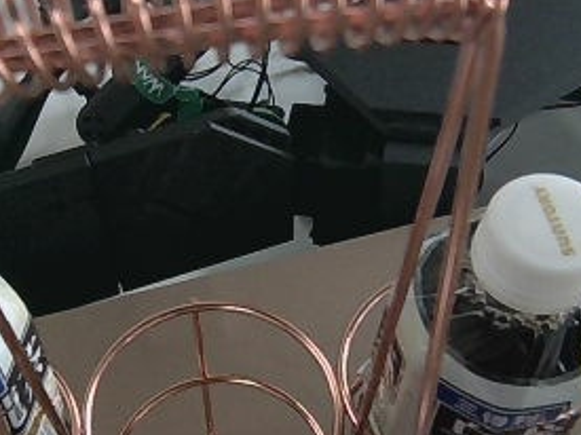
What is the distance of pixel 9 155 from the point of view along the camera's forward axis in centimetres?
62.1

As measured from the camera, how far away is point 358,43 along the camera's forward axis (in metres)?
0.139

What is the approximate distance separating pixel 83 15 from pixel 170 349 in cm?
33.4

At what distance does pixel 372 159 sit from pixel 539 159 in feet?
0.625

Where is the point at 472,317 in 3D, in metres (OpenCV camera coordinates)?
(0.046, 0.026, 0.258)

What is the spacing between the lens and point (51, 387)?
309 mm

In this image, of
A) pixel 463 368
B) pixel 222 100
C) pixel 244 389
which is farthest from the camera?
pixel 222 100

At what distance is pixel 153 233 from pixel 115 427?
0.120m

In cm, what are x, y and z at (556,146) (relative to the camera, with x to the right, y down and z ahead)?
(17.2, -4.5, 67.6)

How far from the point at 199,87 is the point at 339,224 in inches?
6.29

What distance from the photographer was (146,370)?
1.492 ft

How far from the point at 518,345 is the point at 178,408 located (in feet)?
0.732

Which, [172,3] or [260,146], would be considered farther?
[260,146]

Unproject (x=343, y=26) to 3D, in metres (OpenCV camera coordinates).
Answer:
(0.007, -0.026, 0.138)

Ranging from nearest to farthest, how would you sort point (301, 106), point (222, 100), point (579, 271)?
point (579, 271)
point (301, 106)
point (222, 100)

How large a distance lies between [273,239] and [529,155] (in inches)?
7.97

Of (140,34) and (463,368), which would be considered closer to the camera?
(140,34)

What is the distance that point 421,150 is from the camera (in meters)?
0.514

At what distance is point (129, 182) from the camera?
1.599 ft

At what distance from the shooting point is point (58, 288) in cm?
52.3

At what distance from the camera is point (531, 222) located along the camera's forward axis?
0.240 meters

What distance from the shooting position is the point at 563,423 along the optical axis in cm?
27.5
